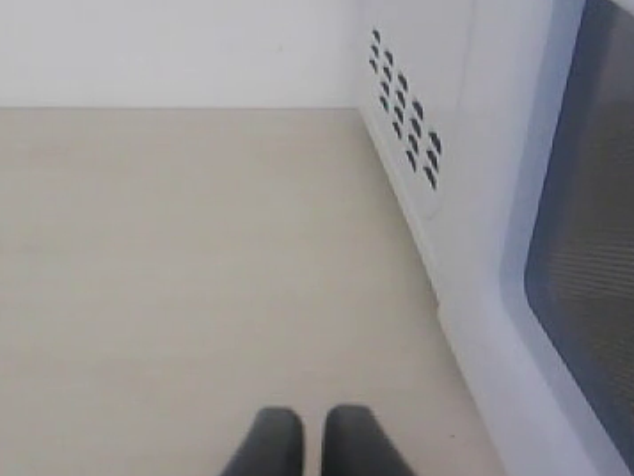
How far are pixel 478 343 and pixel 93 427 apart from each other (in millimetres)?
167

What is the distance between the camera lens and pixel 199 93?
2.068 ft

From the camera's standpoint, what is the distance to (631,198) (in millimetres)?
259

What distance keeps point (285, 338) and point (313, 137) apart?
0.751 feet

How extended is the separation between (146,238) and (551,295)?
0.25 meters

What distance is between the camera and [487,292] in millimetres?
364

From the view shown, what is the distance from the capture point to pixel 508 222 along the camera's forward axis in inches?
13.33

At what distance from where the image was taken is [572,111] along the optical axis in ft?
0.97

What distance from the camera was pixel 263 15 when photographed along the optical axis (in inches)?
23.71

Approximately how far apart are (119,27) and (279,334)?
284 mm

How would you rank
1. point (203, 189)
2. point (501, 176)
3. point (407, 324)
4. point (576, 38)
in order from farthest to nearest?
1. point (203, 189)
2. point (407, 324)
3. point (501, 176)
4. point (576, 38)

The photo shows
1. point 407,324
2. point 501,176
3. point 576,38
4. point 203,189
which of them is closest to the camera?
point 576,38

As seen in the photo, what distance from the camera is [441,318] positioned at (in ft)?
1.41

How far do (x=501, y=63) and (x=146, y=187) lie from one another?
276 mm

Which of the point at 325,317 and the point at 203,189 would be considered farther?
the point at 203,189

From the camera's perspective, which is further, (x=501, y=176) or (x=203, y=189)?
(x=203, y=189)

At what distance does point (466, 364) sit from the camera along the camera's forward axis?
1.302ft

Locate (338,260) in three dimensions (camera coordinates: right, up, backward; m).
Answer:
(0.012, -0.012, -0.478)

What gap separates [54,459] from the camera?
0.34 meters

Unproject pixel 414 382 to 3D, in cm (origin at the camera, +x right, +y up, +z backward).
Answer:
(4.4, -6.5, -39.1)

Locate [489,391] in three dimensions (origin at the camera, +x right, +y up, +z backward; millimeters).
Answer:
(73, -65, -368)

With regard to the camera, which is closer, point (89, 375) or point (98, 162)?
point (89, 375)

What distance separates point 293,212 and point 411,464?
0.21 meters
